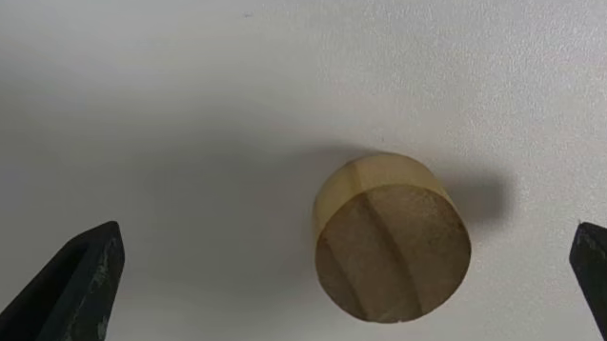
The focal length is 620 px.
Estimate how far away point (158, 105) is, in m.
0.133
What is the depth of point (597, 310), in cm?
11.5
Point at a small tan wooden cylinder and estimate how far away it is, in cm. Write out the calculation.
Position in the image: (391, 234)
Edge pixels: (387, 155), (396, 321)
Size in the image = sqrt((396 - 387)^2 + (321 - 155)^2) = 166 px
True size ≈ 3.6 cm
Distance from the camera = focal length * true size / size in the image = 620 * 3.6 / 166 = 13.4 cm
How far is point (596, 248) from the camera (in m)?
0.115
